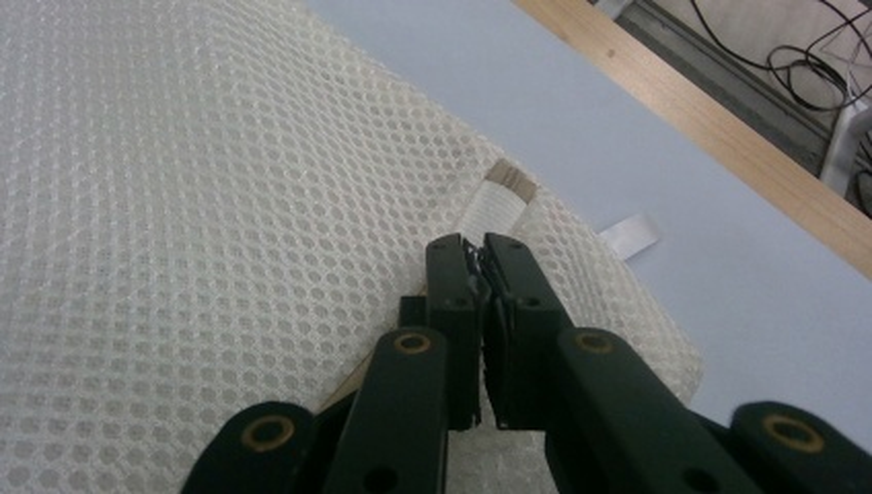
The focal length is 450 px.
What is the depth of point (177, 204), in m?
0.085
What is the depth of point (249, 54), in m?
0.099
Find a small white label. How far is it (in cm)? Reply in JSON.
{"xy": [630, 235], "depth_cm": 13.7}
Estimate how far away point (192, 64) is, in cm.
9.5
